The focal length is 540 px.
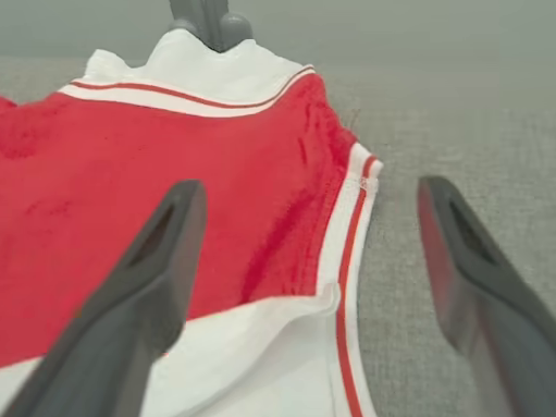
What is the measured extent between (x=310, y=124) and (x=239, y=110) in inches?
2.07

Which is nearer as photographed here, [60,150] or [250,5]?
[60,150]

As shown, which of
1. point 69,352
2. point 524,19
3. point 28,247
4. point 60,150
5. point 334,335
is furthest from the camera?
point 524,19

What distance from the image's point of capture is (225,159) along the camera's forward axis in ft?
0.877

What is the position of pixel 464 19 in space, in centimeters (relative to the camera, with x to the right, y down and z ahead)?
(21.3, -21.6, 59.3)

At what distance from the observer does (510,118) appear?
0.286m

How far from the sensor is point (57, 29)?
69.7 cm

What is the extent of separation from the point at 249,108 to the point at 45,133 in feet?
0.366

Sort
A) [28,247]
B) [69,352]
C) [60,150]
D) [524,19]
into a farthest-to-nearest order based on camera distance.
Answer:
[524,19] > [60,150] > [28,247] > [69,352]

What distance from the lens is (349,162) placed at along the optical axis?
24.4cm

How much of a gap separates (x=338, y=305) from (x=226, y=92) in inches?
6.10

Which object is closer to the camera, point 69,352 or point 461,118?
point 69,352

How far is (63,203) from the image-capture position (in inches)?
10.12

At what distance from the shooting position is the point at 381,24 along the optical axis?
620 mm

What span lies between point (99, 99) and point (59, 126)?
0.093 ft

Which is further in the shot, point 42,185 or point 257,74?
point 257,74

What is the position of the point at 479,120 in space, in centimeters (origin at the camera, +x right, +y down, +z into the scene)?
(10.9, -4.8, 28.6)

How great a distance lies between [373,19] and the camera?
24.25 inches

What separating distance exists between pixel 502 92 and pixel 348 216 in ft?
0.463

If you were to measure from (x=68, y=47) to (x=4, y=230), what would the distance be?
542 mm

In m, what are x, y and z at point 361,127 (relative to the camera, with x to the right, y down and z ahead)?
(0.045, -0.043, 0.286)

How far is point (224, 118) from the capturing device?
0.292 meters

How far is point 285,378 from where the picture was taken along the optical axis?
0.615 ft
